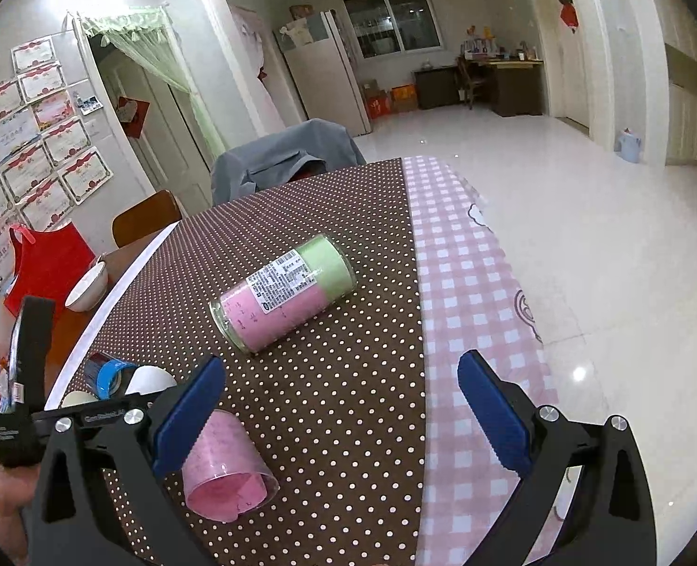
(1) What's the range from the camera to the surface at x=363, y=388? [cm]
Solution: Roughly 22.1 cm.
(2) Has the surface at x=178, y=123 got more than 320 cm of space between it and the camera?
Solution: no
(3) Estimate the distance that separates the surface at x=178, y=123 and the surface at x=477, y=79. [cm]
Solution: Roughly 363.3 cm in a straight line.
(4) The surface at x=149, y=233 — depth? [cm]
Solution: About 89.9 cm from the camera.
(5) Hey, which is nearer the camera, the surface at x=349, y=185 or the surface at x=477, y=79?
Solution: The surface at x=349, y=185 is closer.
